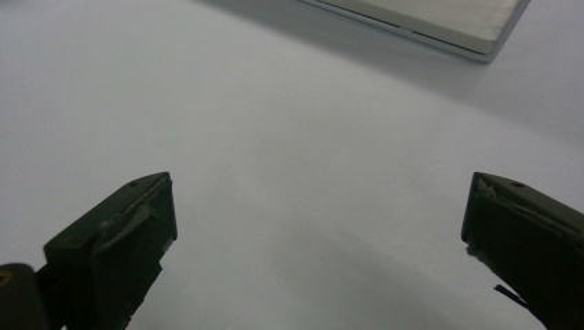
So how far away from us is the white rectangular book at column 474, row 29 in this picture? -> roughly 18.9cm
